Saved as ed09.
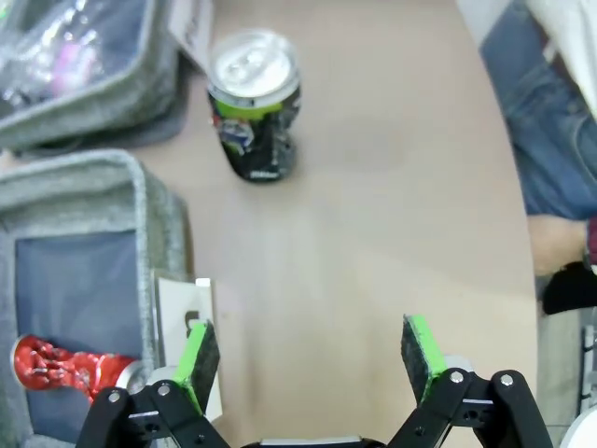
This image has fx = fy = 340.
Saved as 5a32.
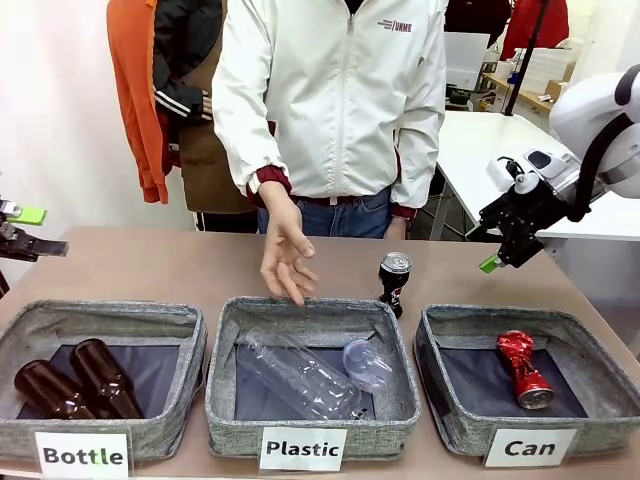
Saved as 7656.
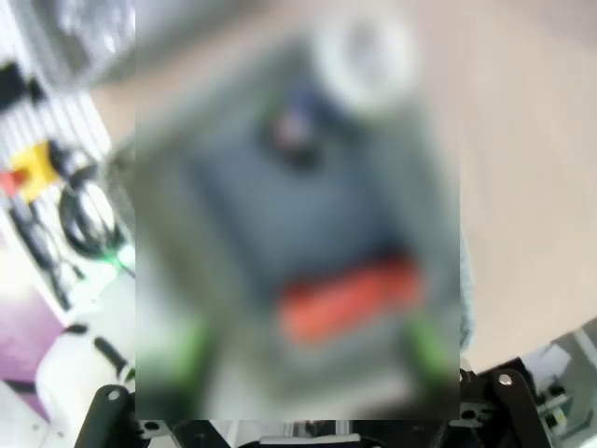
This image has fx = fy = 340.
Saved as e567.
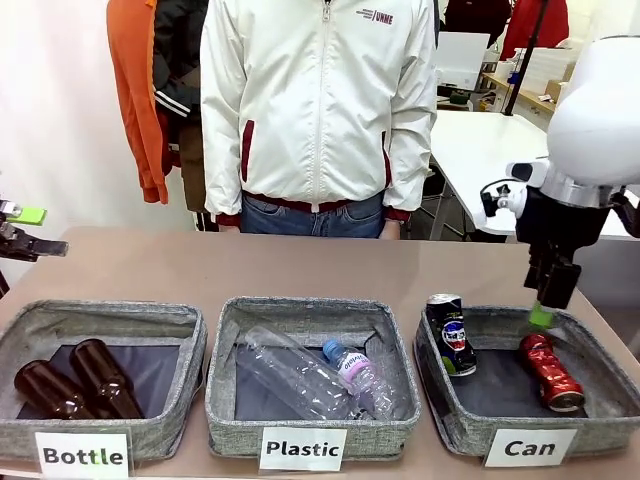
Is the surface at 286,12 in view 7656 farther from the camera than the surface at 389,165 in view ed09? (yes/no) No.
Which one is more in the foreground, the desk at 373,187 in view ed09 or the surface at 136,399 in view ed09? The surface at 136,399 in view ed09.
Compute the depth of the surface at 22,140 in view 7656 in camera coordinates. 434 millimetres.
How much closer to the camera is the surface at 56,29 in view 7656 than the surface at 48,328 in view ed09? 55 millimetres.
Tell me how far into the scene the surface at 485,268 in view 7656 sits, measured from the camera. 315 millimetres.
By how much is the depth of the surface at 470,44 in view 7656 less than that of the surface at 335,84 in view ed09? 92 millimetres.
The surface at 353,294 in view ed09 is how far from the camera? 278 millimetres.
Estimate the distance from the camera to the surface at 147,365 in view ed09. 182 millimetres.
